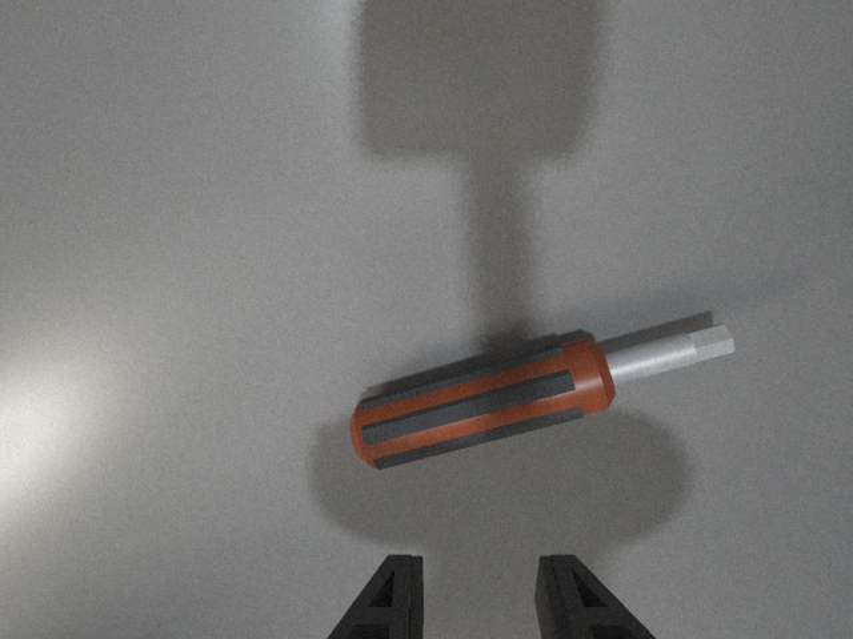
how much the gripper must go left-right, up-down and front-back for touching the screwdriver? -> Right by 1.2 cm, up by 1.9 cm and forward by 4.0 cm.
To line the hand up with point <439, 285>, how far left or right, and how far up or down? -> Left by 0.8 cm and up by 4.2 cm.
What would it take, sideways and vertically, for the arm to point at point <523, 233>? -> Right by 1.4 cm and up by 5.7 cm.
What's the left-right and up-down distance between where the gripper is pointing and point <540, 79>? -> Right by 1.5 cm and up by 9.5 cm.
